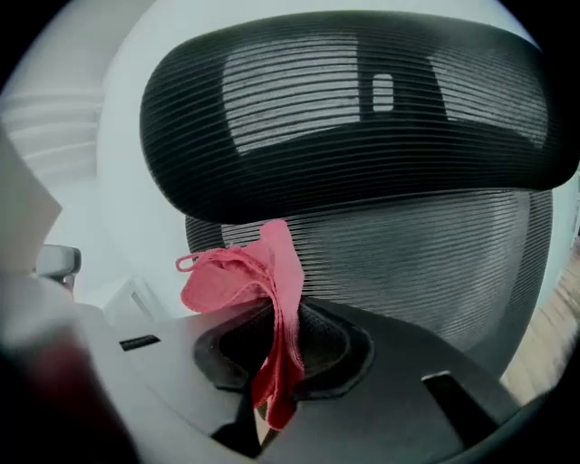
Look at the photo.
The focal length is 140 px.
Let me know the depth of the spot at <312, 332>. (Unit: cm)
8.0 cm
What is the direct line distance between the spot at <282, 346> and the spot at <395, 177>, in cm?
14.1 cm
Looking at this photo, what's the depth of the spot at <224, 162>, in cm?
6.3 cm
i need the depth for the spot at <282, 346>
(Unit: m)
0.084 m
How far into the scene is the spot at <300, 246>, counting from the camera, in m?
0.117 m
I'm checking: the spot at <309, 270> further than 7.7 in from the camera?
no
